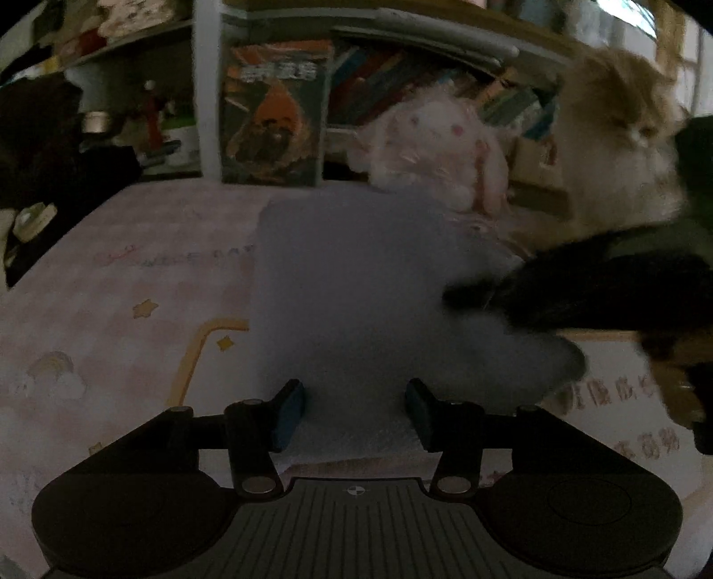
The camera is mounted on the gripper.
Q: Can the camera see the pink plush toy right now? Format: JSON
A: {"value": true}
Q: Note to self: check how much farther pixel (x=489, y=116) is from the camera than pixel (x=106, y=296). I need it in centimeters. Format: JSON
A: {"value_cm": 24}
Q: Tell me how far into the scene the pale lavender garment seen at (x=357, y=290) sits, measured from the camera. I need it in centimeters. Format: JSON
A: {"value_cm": 21}
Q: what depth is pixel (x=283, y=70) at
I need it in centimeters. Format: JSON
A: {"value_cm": 39}
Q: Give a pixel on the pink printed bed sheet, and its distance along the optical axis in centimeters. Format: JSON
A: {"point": [112, 290], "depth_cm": 27}
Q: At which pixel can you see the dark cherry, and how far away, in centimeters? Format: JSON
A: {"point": null, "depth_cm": null}
